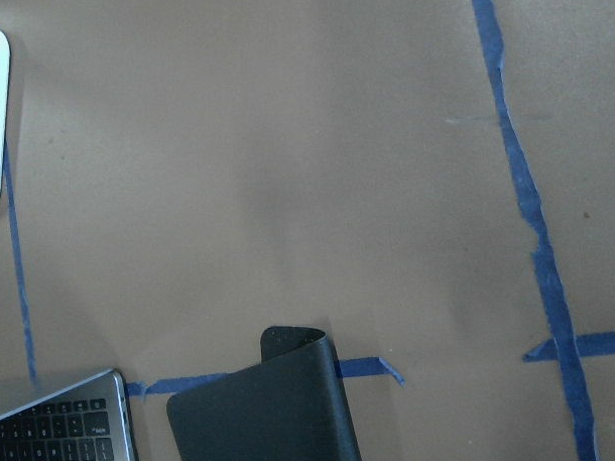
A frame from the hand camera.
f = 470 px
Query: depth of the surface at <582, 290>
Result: 8.3 inches
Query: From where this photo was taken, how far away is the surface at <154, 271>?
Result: 13.1 inches
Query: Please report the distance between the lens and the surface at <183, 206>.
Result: 12.6 inches
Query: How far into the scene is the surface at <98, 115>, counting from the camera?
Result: 14.2 inches
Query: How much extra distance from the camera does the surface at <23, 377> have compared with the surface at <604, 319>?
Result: 7.5 inches
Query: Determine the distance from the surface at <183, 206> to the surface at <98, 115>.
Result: 4.4 inches
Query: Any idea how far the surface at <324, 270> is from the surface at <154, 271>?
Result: 5.2 inches
